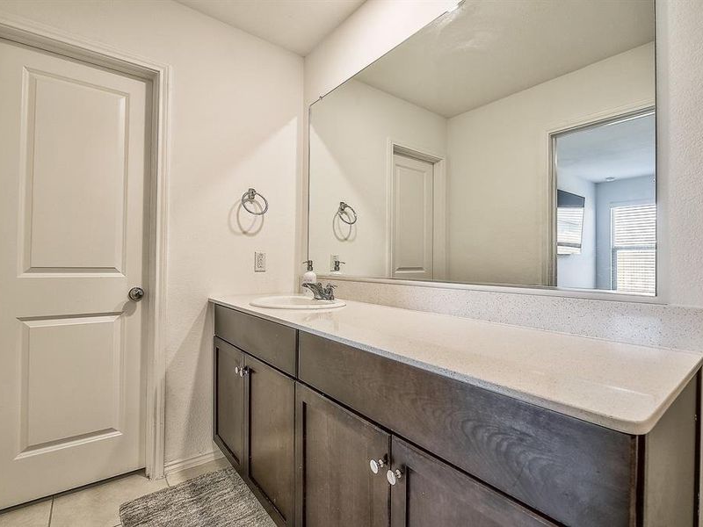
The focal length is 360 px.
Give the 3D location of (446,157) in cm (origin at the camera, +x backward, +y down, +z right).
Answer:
(-147, -43, 39)

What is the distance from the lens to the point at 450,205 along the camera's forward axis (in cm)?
146

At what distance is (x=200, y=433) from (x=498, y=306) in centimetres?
164

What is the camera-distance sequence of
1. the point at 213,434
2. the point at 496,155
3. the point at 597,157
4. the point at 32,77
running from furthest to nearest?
the point at 213,434, the point at 32,77, the point at 496,155, the point at 597,157

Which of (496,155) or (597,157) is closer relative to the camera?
(597,157)

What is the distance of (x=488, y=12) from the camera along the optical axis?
1308 mm

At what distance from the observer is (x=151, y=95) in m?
1.84

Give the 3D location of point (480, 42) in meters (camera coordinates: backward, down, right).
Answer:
(-1.35, -0.83, 0.48)

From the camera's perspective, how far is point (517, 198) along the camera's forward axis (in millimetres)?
1247

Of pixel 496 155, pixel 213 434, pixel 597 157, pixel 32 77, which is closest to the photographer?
pixel 597 157

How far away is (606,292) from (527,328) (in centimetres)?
25

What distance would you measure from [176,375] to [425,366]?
1544mm

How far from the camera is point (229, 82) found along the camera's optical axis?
199 centimetres

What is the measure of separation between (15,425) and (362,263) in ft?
5.48

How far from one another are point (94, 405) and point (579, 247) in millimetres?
2110

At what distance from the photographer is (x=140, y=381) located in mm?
1832

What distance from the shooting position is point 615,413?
0.52 meters

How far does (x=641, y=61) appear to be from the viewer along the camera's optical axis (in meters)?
0.97

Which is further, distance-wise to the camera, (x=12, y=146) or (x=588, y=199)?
(x=12, y=146)

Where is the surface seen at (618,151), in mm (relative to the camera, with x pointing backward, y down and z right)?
(-1019, -317, 755)

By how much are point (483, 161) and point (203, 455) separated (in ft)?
6.47

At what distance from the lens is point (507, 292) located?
1.23 metres
